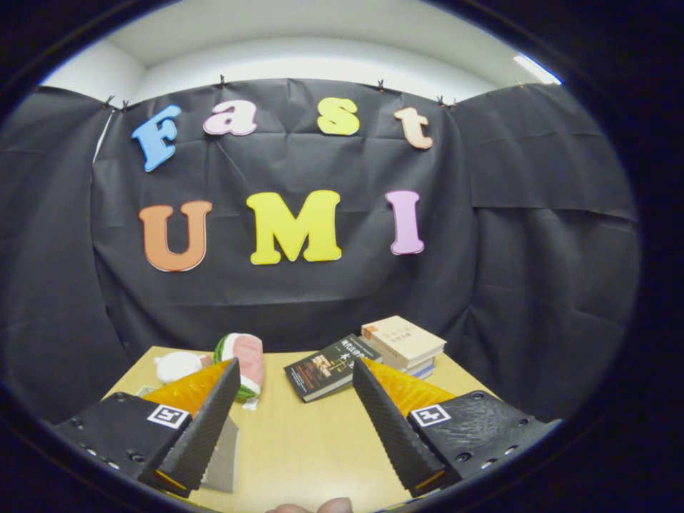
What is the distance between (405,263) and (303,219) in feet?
1.59

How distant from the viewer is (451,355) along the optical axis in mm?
1074

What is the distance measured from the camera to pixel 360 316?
94.0cm

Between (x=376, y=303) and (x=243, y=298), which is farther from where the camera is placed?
(x=376, y=303)

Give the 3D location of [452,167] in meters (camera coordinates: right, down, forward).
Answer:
(0.594, -0.520, 1.010)

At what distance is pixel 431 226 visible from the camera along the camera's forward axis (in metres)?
1.00

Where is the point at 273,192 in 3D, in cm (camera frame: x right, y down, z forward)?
(-24.8, -28.1, 80.7)

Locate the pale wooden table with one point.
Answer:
[297,441]

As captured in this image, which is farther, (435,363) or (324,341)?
(324,341)

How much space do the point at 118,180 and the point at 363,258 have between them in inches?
46.52

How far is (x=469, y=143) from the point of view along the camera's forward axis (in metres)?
0.95

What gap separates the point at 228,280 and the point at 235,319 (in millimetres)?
184

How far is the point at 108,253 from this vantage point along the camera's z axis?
0.59m

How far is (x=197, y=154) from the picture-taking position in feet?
2.31

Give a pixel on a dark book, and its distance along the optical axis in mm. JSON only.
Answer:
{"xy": [330, 367], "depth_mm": 591}

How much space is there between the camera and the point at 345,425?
1.371 ft

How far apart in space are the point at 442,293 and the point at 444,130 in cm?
99.9

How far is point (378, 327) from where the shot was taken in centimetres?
75.8

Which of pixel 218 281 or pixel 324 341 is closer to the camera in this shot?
pixel 218 281
